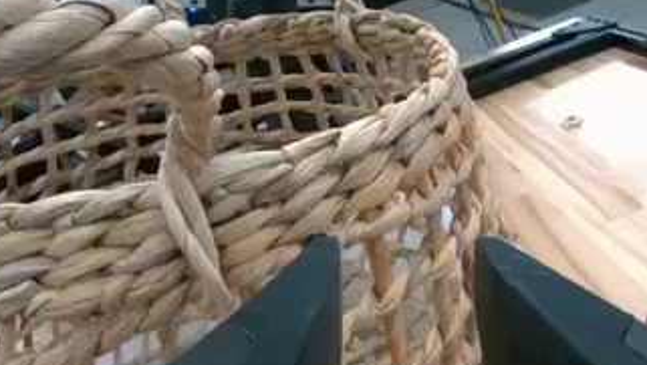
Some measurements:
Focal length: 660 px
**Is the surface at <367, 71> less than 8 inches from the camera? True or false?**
False

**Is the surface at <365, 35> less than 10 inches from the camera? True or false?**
False

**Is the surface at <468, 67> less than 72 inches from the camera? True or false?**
True

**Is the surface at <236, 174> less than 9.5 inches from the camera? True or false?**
True

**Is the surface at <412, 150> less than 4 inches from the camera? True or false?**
False

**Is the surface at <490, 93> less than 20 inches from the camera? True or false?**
False

